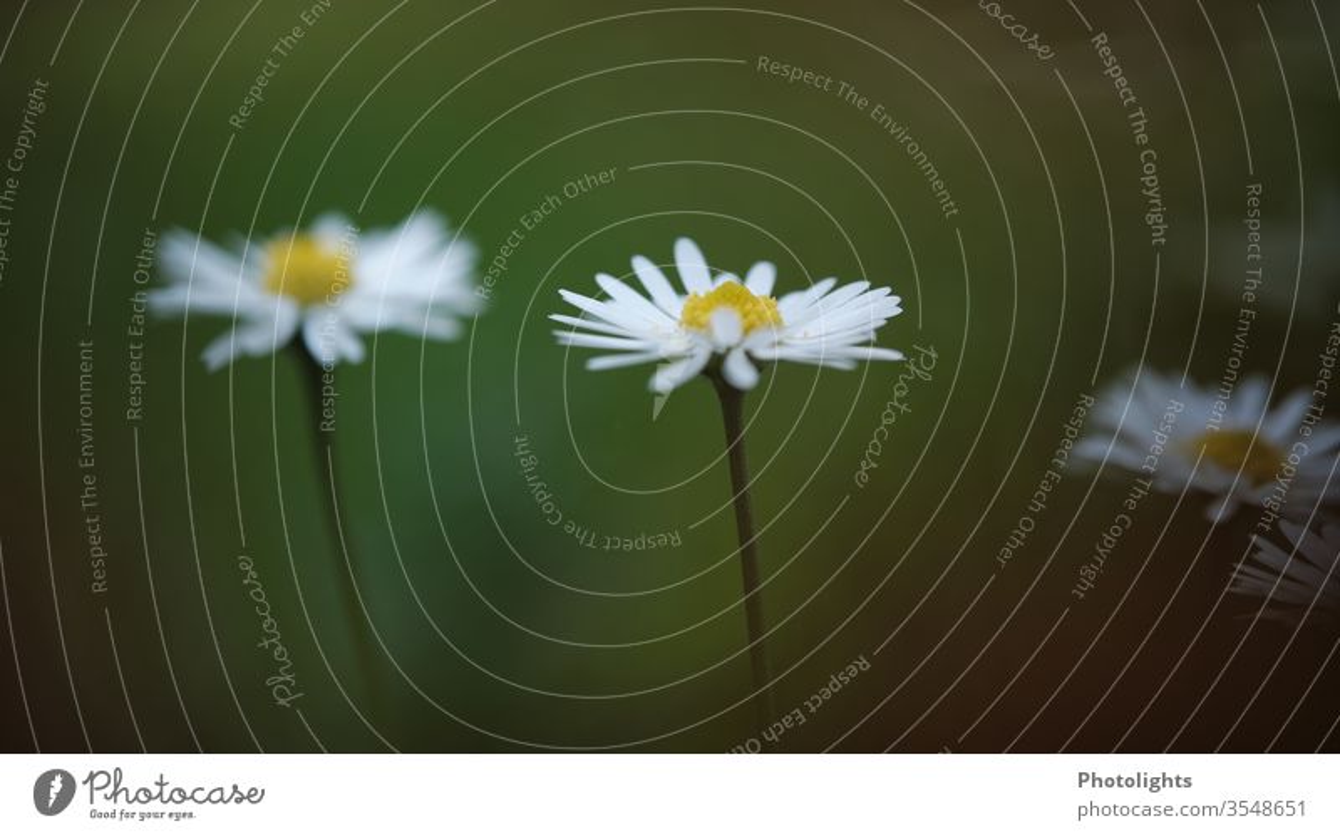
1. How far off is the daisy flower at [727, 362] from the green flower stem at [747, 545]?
Roughly 1.5 centimeters
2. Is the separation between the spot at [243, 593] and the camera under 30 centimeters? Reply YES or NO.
YES
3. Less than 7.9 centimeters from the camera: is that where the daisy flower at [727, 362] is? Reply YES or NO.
NO
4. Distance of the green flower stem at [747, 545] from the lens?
Roughly 12.6 centimeters
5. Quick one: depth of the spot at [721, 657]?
Roughly 12.7 centimeters
